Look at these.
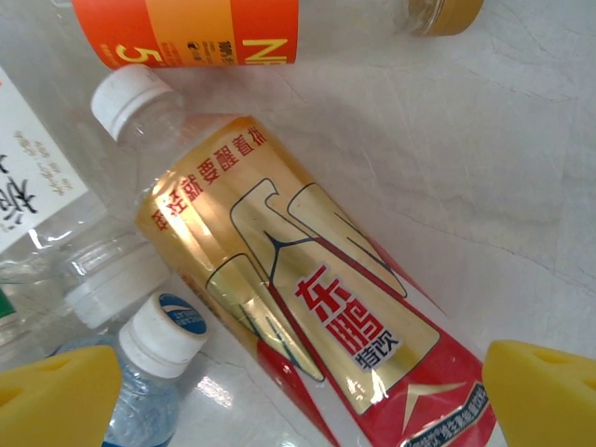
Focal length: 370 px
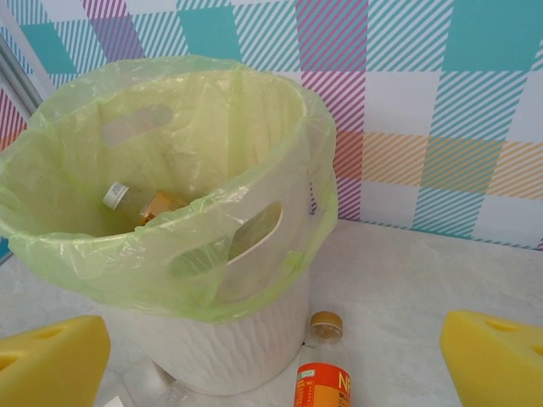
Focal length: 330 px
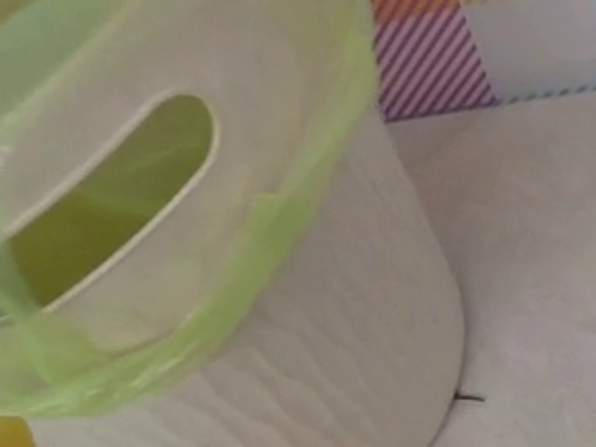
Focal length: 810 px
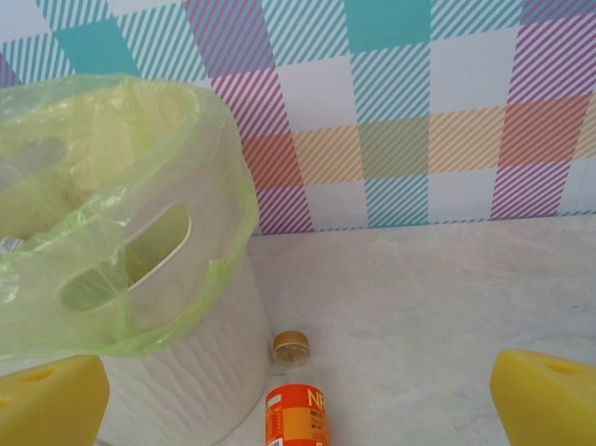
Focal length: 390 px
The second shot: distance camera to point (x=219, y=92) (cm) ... 38.4
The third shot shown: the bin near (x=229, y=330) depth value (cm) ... 26.3
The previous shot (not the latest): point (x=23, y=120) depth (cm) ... 18.9
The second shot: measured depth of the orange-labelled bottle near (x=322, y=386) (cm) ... 33.4
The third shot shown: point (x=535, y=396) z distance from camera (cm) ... 42.0
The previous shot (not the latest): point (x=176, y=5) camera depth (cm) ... 19.8
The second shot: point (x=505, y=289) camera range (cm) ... 44.3
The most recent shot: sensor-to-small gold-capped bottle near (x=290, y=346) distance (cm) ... 41.6
